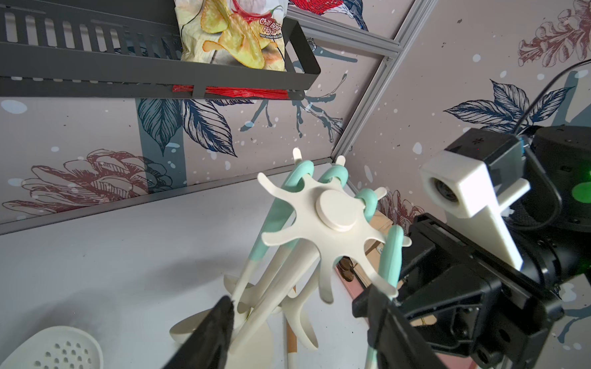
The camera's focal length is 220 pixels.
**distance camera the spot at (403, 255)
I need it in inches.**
7.1 in

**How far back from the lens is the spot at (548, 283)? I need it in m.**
0.160 m

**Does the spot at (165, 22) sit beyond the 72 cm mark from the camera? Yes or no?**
no

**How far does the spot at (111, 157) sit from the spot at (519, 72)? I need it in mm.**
893 mm

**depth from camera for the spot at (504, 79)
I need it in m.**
0.491 m

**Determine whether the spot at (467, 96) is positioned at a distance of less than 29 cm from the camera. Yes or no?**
no

